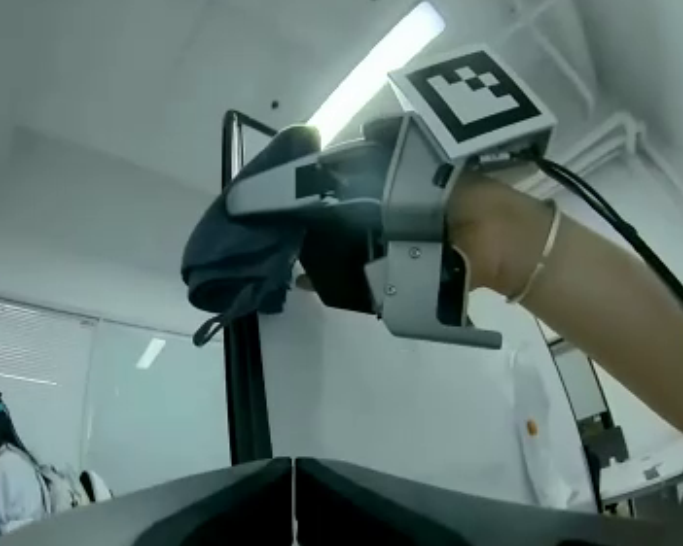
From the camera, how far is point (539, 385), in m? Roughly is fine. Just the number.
0.56
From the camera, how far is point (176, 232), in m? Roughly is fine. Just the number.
2.31
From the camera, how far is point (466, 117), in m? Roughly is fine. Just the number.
0.14
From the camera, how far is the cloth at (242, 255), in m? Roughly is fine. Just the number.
0.18
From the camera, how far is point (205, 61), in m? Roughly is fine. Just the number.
1.77
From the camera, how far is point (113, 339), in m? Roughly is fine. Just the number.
1.62
